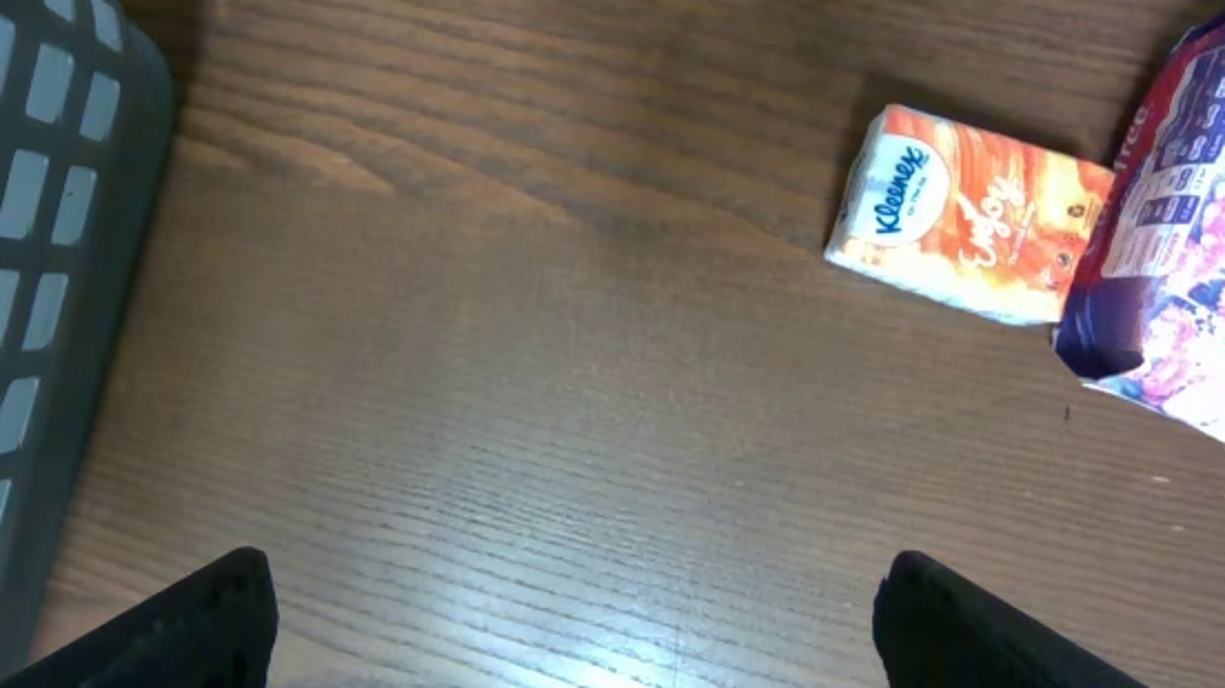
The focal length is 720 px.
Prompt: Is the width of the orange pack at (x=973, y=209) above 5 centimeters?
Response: yes

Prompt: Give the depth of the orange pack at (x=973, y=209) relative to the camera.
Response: about 0.229 meters

